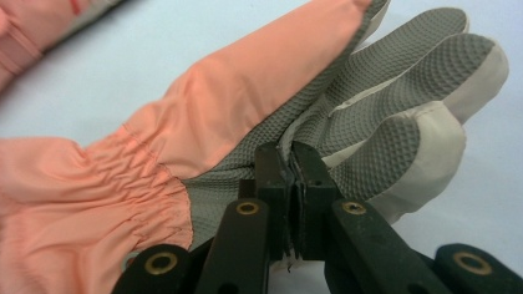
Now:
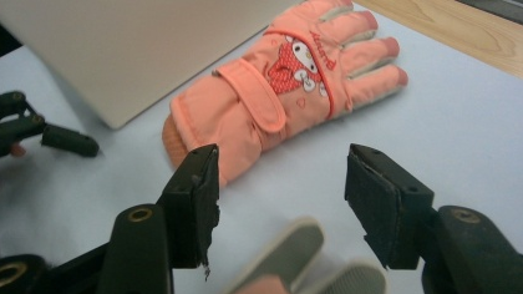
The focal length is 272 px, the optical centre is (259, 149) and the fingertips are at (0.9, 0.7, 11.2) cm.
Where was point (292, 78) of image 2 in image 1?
out of view
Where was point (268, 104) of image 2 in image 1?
out of view
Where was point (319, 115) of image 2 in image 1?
[59, 9]
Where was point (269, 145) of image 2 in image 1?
[18, 64]
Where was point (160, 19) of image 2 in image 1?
out of view
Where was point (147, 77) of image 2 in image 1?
out of view
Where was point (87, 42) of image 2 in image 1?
out of view
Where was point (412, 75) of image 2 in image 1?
out of view
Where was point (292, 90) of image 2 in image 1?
out of view
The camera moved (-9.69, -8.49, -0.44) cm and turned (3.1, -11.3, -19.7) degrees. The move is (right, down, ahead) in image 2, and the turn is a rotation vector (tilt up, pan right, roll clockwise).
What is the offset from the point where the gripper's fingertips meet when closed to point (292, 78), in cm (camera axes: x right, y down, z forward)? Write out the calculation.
Same point in image 1: out of view, so can't triangulate
Estimated depth ≈ 19.4 cm
Right of the camera = (x - centre x) · depth / focal length = (292 - 259) · 19.4 / 272 = 2.4 cm
Down from the camera = (y - centre y) · depth / focal length = (78 - 149) · 19.4 / 272 = -5.1 cm
Offset = (right, down, depth) - fingertips = (2.4, -5.1, 19.4) - (0.9, 0.7, 11.2) = (1.5, -5.8, 8.2) cm
Between the fingers? no
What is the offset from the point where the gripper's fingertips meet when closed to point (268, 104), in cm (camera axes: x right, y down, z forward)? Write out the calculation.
Same point in image 1: out of view, so can't triangulate
Estimated depth ≈ 19.1 cm
Right of the camera = (x - centre x) · depth / focal length = (268 - 259) · 19.1 / 272 = 0.6 cm
Down from the camera = (y - centre y) · depth / focal length = (104 - 149) · 19.1 / 272 = -3.2 cm
Offset = (right, down, depth) - fingertips = (0.6, -3.2, 19.1) - (0.9, 0.7, 11.2) = (-0.3, -3.9, 7.9) cm
Between the fingers? no
